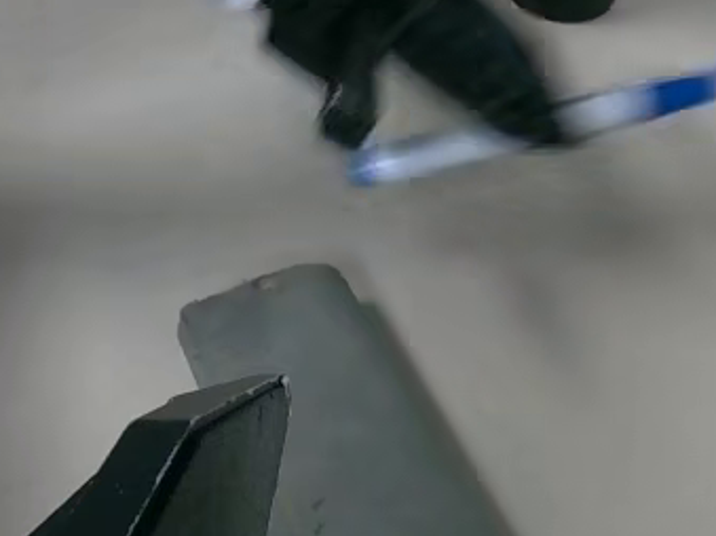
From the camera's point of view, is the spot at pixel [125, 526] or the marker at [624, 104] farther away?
the marker at [624, 104]

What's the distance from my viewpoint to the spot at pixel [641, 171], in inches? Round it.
13 in

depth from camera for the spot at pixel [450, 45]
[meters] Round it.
0.23 m

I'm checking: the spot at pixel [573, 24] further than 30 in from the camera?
no

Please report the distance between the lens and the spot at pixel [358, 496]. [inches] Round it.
9 in

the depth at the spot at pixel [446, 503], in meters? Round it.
0.24 m

